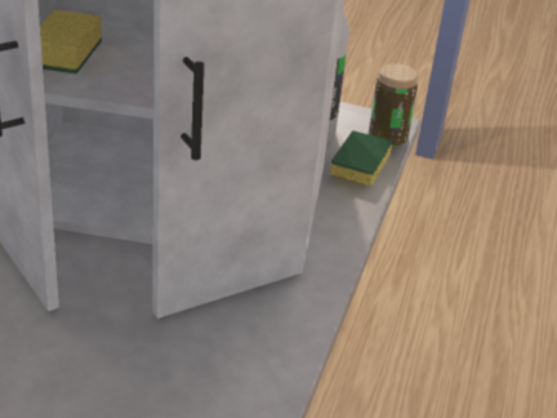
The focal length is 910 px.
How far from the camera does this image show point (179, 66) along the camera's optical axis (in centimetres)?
92.3

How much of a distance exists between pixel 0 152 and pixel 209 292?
0.993 feet

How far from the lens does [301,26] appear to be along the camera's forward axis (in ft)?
3.197

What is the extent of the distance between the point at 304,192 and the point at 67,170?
15.75 inches

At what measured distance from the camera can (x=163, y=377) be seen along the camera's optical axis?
1.036 metres

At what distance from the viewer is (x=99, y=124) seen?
4.698 ft

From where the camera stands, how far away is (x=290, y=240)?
1154 mm

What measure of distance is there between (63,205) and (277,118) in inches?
15.21

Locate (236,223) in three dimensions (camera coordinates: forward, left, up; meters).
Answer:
(1.089, 0.050, -0.018)

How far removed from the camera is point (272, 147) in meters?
1.051

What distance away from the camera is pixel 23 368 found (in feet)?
3.377

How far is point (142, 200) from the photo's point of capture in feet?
4.208

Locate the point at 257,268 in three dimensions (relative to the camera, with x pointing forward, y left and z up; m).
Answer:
(1.151, 0.027, -0.075)

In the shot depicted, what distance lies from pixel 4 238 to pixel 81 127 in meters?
0.306
